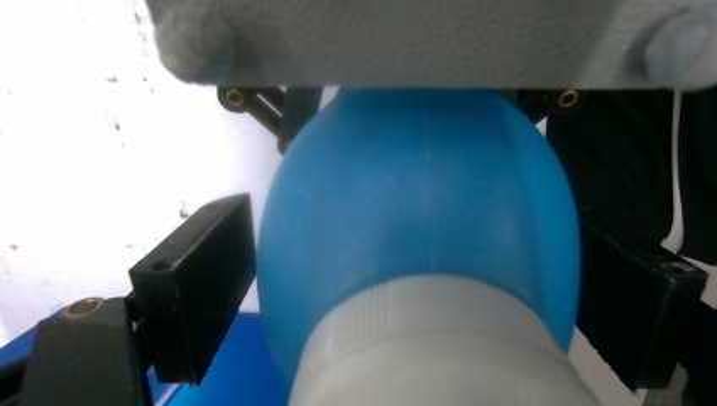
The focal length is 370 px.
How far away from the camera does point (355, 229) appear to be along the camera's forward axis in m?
0.063

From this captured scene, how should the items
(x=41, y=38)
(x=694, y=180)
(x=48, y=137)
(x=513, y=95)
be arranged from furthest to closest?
1. (x=694, y=180)
2. (x=48, y=137)
3. (x=41, y=38)
4. (x=513, y=95)

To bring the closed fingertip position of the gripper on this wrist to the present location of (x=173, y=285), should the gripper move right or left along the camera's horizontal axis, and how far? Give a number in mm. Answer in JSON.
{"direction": "left", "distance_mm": 45}

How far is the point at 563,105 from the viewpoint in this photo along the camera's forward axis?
0.278 feet

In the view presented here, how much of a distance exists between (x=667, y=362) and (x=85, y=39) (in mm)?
325

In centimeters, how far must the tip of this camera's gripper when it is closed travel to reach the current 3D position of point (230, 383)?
17.7

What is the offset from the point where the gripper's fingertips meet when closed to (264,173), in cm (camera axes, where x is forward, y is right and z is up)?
(14.6, -7.6, 2.9)

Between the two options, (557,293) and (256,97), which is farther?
(256,97)

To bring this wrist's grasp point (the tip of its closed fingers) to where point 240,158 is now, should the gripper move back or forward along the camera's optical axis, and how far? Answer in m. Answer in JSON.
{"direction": "forward", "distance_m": 0.144}

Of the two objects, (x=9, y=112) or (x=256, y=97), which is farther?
(x=9, y=112)

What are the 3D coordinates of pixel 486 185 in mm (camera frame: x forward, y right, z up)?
(63, 22, 3)

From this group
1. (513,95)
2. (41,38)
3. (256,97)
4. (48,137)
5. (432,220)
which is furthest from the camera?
(48,137)

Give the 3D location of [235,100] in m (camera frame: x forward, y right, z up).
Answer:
(0.110, -0.037, 0.031)

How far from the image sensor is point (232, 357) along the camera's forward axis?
0.248 metres

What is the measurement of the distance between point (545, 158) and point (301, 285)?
5.1 centimetres

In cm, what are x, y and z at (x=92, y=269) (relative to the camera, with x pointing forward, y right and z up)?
(29.9, -21.9, -5.5)

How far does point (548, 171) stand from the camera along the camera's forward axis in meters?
0.068

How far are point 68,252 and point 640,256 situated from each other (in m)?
0.368

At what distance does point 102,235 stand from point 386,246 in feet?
1.008

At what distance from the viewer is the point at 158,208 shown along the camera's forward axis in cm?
27.6

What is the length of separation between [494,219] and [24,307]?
0.414 meters

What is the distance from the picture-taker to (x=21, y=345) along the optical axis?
266 millimetres

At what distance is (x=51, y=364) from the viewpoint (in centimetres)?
5.5

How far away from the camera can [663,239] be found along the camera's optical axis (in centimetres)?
33.8

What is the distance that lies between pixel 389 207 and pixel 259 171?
0.697 feet

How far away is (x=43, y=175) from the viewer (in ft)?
0.901

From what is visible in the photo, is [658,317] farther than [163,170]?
No
